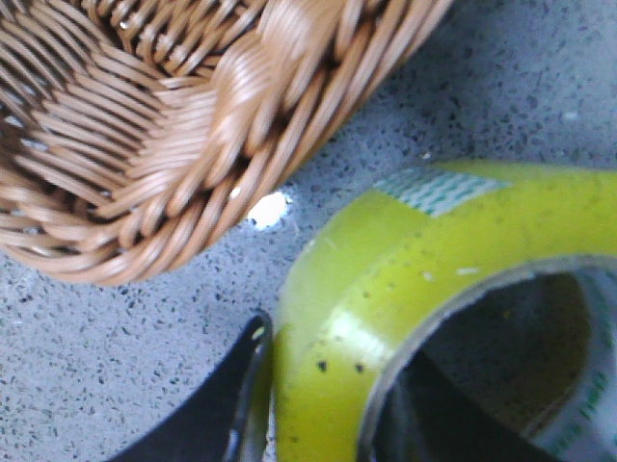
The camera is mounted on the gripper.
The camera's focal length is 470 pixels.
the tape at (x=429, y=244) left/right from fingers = 1.8 cm right.
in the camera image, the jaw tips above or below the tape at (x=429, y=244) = Below.
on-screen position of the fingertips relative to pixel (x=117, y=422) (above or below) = Above.
